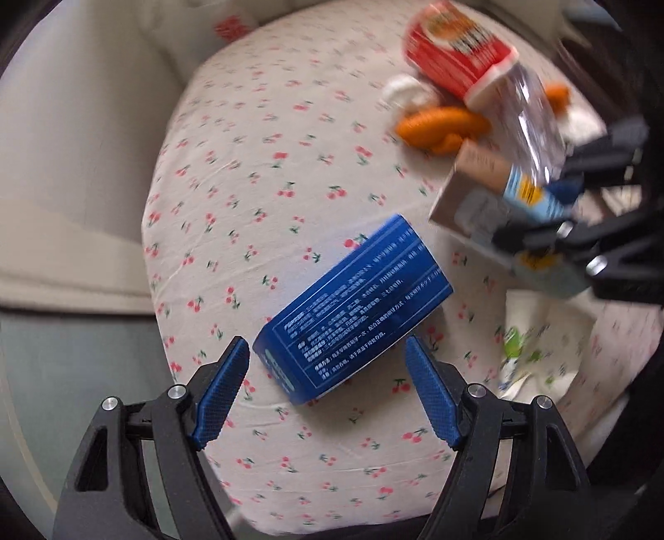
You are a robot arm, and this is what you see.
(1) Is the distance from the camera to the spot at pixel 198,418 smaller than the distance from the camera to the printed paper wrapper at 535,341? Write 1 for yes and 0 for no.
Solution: 1
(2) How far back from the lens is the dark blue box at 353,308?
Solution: approx. 142 mm
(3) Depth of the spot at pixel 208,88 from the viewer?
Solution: approx. 260 mm
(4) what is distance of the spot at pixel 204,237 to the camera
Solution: approx. 218 mm
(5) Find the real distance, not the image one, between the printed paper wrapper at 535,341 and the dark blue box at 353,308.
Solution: approx. 127 mm
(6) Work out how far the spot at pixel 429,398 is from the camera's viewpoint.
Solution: approx. 80 mm
